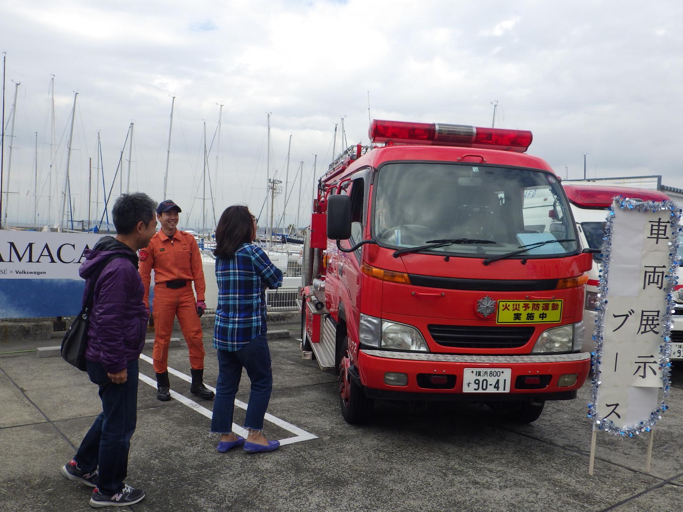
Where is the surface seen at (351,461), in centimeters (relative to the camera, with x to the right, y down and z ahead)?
(8, 153, 413)

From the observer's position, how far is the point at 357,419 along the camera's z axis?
490cm

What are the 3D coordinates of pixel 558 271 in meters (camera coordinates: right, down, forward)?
(1.66, 0.12, 4.25)

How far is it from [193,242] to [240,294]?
197 centimetres

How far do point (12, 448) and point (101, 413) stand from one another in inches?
56.5

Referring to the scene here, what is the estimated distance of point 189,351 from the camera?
562cm

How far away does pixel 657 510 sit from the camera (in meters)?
3.47

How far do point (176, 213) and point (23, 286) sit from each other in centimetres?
400

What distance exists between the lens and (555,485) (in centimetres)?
382

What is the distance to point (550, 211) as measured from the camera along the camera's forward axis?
4.65 meters

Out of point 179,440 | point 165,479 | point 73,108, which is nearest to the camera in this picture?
point 165,479

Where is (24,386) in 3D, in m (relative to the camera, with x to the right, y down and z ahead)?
(-3.40, 1.41, 5.96)

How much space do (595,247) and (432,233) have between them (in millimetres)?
4092

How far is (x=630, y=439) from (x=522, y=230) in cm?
214

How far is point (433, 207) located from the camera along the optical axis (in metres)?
4.50

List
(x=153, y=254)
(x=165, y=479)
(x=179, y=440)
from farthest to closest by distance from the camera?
(x=153, y=254) → (x=179, y=440) → (x=165, y=479)

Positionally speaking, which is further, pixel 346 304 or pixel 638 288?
pixel 346 304

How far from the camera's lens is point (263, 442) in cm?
426

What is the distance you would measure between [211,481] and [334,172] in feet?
14.4

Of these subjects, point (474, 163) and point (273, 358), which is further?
point (273, 358)

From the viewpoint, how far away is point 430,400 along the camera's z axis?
13.8 ft

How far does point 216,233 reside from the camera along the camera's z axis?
159 inches
